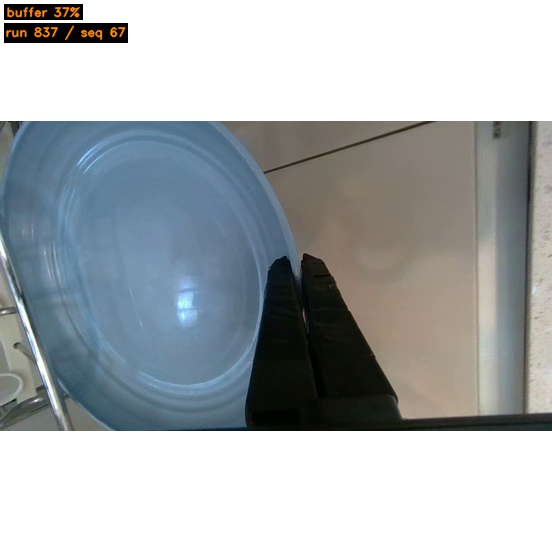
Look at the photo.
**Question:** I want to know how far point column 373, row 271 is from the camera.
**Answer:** 0.305 metres.

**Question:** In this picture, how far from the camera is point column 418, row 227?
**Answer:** 0.261 metres.

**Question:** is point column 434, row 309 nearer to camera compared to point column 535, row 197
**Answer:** No.

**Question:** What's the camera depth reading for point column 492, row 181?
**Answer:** 0.214 metres.

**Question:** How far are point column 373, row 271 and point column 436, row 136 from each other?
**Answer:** 0.136 metres.

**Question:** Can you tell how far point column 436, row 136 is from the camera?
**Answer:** 0.230 metres.

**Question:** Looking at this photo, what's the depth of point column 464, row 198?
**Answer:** 0.230 metres.

